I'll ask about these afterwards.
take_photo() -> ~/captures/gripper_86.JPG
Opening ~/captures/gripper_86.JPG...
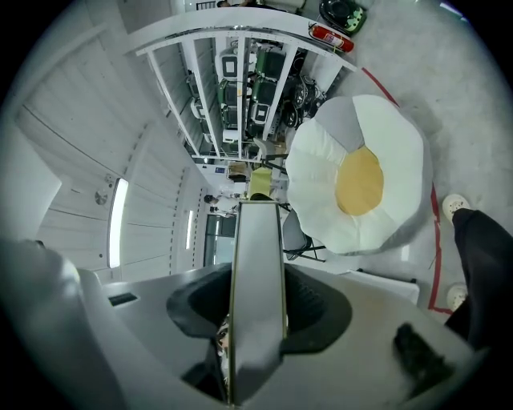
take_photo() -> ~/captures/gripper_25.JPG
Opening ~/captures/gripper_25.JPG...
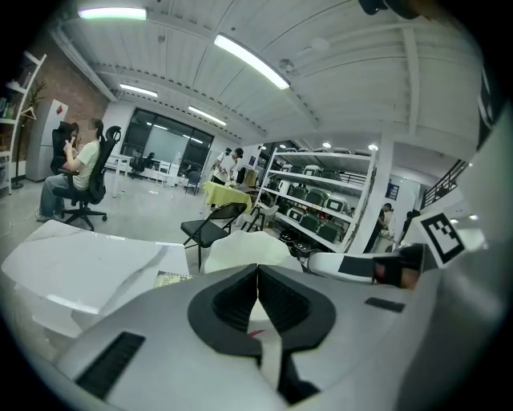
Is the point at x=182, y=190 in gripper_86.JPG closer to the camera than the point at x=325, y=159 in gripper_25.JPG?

nope

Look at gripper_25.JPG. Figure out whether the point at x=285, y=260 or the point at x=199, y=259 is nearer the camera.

the point at x=199, y=259

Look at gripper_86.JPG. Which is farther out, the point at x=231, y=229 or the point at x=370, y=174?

the point at x=231, y=229

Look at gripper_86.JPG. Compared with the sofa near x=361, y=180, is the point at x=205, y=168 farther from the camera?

yep

